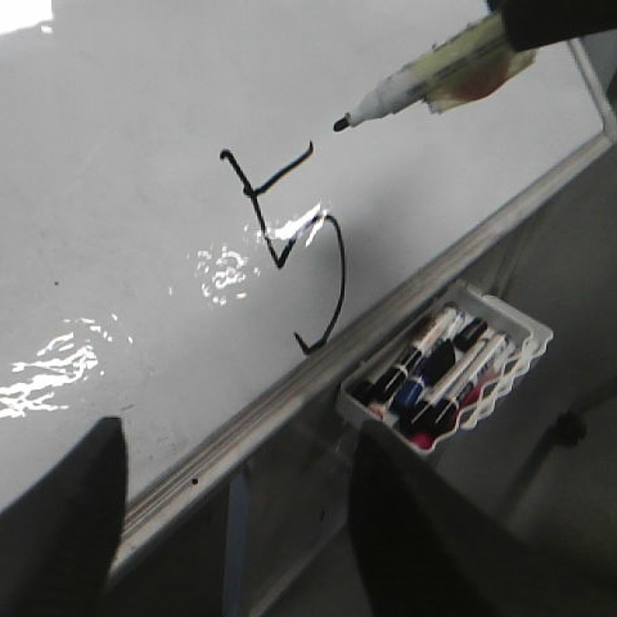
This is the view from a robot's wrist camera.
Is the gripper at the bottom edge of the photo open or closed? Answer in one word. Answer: Open
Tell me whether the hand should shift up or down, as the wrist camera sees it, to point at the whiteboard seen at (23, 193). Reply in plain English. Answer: Seen from the hand camera, aiming at the whiteboard seen at (23, 193) calls for a shift up.
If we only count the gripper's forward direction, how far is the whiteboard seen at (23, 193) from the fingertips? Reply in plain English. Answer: The fingertips would draw even with the whiteboard seen at (23, 193) after a forward move of 16.6 centimeters.
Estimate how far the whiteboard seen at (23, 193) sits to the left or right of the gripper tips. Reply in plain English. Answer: Measured sideways from the fingers, the position of the whiteboard seen at (23, 193) is 8.8 centimeters left.
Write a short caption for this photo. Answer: Black marker drawing on a whiteboard
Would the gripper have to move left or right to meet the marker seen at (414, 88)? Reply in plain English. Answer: To center on the marker seen at (414, 88), the arm must translate right.
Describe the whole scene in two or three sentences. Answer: A glossy whiteboard with a metal-coloured frame fills much of the view, with a figure drawn on it in black lines and bright reflections on its surface. A marker with its black tip exposed is held above the board at the upper right. Below the board's edge, a white basket with a wavy rim holds several markers against a dark background.
